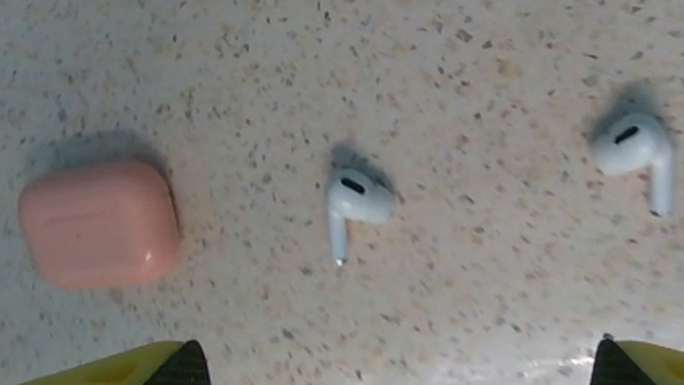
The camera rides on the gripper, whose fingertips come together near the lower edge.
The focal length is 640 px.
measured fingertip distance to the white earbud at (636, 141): 11.0 cm.
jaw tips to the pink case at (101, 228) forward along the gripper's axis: 11.2 cm.
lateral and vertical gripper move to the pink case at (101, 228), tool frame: Left by 10.1 cm / down by 5.1 cm.
